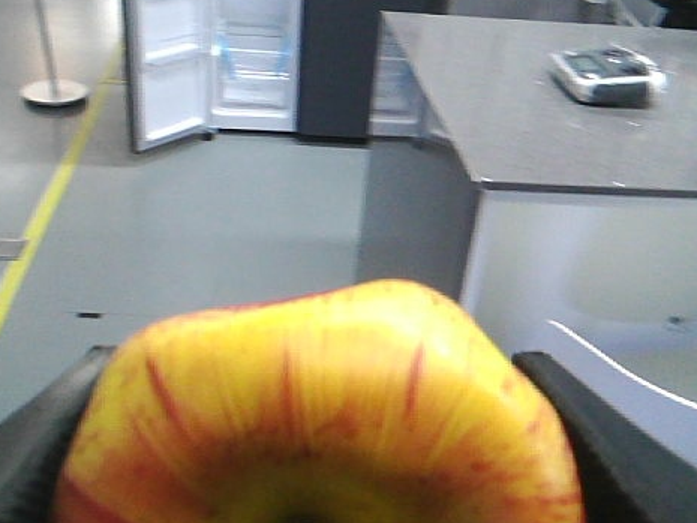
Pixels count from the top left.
### Is the point at (177, 125) nearer to the point the photo was taken from than the point at (676, 182)? (yes/no)
No

### Estimate how far from the lens the point at (41, 361) is. Round it.
76 inches

### distance camera the point at (468, 438)
Round it.
3 inches

### Camera distance of the point at (261, 390)? Round it.
3 inches

### What's the distance to the point at (472, 469) from the camera position? Round it.
3 inches

### Measure the point at (41, 361) to the point at (468, 438), straight line. Round it.
79 inches

